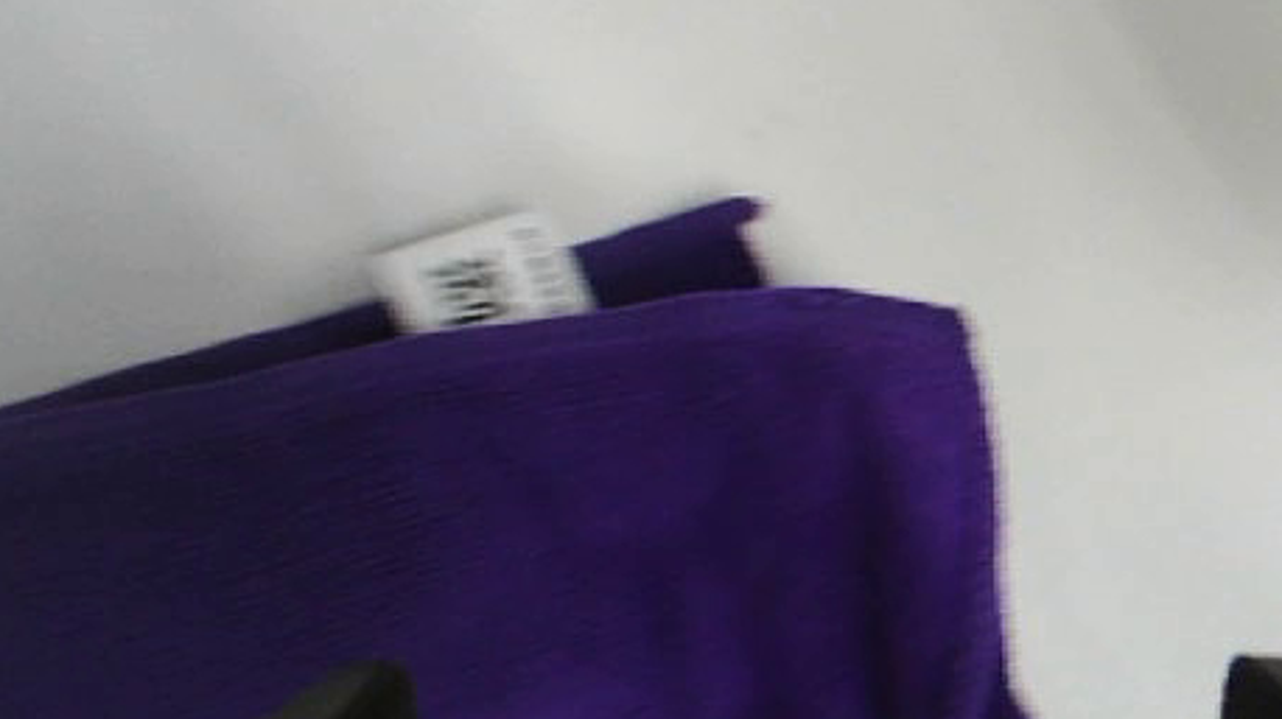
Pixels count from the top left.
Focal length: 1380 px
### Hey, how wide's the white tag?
Around 0.6 in across.

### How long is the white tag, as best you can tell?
Maybe 1.2 in.

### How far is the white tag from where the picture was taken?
Roughly 8.1 in.

